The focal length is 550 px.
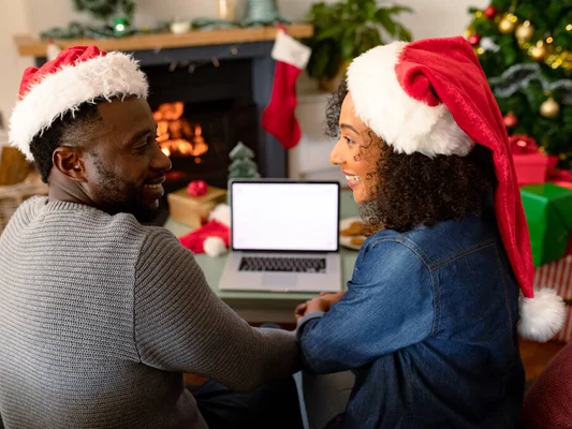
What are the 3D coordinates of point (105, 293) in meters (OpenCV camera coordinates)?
(-0.31, 0.14, 0.94)

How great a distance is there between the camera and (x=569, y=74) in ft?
8.93

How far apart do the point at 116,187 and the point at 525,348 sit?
2003 mm

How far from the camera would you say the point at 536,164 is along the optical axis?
2.35 m

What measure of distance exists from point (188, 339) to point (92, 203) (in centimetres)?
35

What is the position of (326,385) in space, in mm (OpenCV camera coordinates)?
(107, 449, 1443)

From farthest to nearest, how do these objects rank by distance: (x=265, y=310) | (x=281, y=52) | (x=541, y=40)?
1. (x=281, y=52)
2. (x=541, y=40)
3. (x=265, y=310)

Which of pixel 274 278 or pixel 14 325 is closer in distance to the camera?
pixel 14 325

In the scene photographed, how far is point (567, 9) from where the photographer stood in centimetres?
266

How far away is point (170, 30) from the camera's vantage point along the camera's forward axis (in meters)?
3.30

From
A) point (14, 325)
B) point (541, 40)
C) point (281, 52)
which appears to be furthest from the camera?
point (281, 52)

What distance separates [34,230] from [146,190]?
231mm

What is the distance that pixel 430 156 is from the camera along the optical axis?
1.07 m

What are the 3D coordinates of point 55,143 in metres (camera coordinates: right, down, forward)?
(-0.45, -0.14, 1.07)

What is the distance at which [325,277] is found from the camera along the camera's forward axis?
171 centimetres

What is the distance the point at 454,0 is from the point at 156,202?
3.62 metres

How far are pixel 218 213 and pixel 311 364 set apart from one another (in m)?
0.96

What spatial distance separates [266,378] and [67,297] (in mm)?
468

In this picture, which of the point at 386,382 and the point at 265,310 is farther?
the point at 265,310

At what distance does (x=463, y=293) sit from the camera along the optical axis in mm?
1053

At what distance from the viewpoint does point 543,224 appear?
226 centimetres

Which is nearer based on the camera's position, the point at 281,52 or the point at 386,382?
the point at 386,382

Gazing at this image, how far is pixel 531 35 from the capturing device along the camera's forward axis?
8.93 feet
